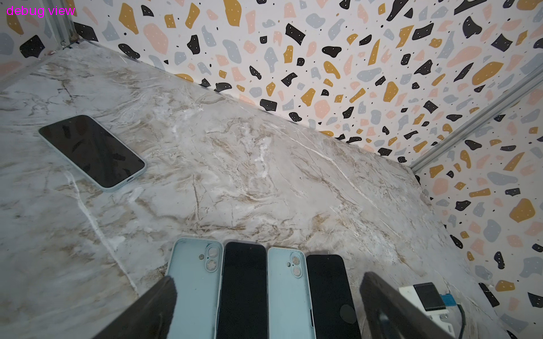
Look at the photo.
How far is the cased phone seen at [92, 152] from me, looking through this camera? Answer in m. 0.309 m.
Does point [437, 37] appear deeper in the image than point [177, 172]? Yes.
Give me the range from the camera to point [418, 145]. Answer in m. 0.740 m.
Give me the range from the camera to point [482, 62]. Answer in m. 0.526 m.
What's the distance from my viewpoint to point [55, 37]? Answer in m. 0.448 m.
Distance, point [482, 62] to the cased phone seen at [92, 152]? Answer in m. 0.942 m.
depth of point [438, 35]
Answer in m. 0.483 m.
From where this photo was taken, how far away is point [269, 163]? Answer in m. 0.468 m.
